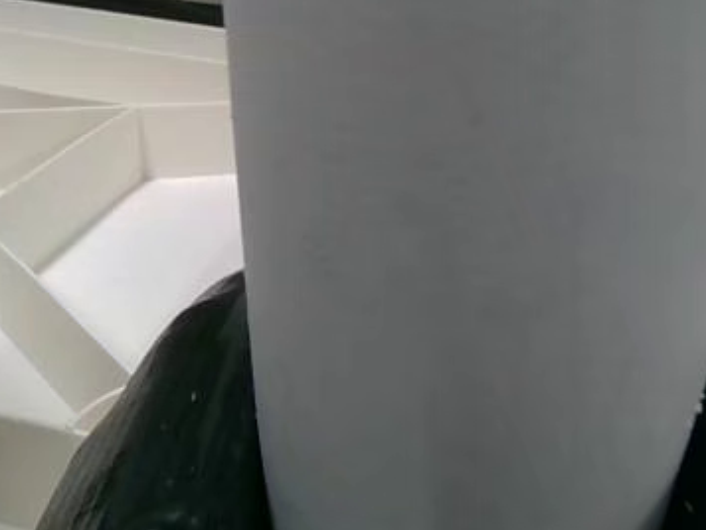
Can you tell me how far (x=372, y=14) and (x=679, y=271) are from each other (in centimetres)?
2.6

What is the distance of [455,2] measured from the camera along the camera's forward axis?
48 mm

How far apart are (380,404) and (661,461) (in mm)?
22

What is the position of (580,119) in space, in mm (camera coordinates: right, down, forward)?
(14, -9, 49)

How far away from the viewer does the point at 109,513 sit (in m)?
0.058

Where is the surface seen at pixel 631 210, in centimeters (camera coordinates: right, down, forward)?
(1.8, -0.3, 5.1)

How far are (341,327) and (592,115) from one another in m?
0.022

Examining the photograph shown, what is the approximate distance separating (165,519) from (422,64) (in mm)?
35

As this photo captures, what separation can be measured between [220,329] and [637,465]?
3.6cm

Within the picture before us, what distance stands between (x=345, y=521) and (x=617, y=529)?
20 mm

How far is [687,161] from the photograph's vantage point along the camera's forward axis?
0.051 meters

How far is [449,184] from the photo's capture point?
1.98 inches

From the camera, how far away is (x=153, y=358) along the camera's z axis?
72 millimetres

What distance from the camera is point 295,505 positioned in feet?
0.214

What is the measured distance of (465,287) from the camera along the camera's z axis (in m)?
0.052

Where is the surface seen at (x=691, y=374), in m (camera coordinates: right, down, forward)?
(0.024, 0.008, 0.058)

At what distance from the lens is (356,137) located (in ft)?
0.169

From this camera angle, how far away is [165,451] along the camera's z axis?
60 millimetres
